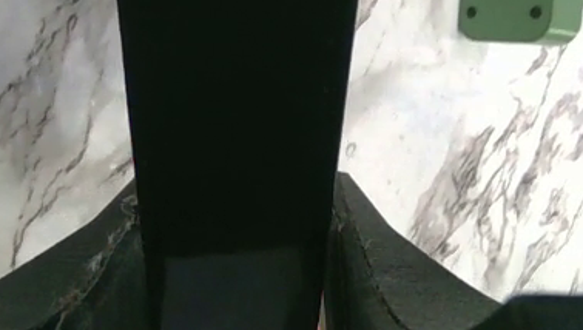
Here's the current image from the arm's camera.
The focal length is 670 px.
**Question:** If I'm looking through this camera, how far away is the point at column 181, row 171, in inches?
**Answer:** 4.0in

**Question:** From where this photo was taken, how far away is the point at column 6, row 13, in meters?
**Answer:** 0.180m

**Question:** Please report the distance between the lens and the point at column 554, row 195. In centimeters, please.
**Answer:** 39.2cm

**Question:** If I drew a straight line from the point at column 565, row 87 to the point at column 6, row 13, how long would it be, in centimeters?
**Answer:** 31.1cm

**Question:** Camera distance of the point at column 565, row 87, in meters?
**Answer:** 0.383m

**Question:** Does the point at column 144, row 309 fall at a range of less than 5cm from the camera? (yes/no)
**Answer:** no

